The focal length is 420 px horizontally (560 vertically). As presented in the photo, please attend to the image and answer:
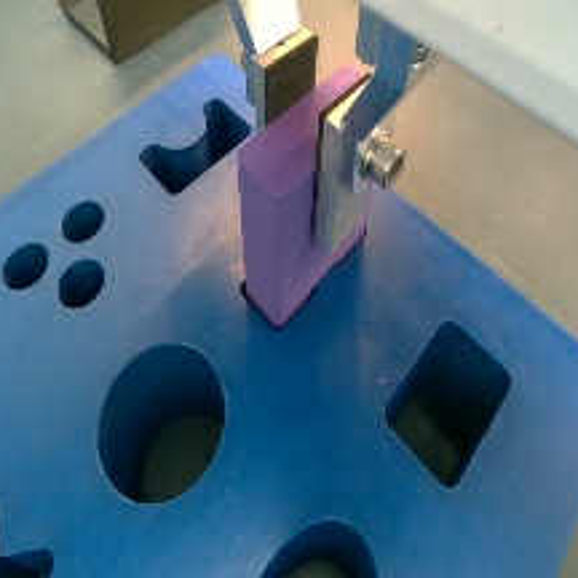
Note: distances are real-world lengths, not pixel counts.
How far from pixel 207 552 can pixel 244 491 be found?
0.017m

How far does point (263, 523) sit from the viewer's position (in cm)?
12.8

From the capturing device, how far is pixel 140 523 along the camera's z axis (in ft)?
0.418

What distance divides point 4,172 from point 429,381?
27.7 centimetres

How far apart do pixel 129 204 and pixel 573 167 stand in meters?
0.267

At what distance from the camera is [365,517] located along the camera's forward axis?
0.421 feet

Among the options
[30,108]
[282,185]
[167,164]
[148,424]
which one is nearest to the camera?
[282,185]

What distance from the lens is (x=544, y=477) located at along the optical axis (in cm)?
13.3

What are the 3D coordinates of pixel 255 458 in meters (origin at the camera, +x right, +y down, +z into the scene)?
(-0.011, 0.041, 0.136)

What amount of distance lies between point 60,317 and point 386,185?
5.01 inches

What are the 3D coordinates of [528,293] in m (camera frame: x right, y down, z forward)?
(0.128, 0.002, 0.224)

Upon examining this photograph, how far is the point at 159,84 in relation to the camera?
31.0 cm

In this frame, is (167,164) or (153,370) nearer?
(153,370)

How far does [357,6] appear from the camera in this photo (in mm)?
357

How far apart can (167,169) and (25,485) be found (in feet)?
0.408

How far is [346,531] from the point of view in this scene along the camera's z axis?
131 mm

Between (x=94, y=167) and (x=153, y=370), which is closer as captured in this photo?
(x=153, y=370)

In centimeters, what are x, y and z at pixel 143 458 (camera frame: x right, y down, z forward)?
(-6.3, 5.5, 18.1)

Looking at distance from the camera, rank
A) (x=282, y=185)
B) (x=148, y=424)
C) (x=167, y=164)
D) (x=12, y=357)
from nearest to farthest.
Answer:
1. (x=282, y=185)
2. (x=12, y=357)
3. (x=148, y=424)
4. (x=167, y=164)

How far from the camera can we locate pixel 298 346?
0.154 meters

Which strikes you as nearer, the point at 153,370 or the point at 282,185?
the point at 282,185

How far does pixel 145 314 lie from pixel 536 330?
14.8cm

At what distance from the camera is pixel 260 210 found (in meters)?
0.129
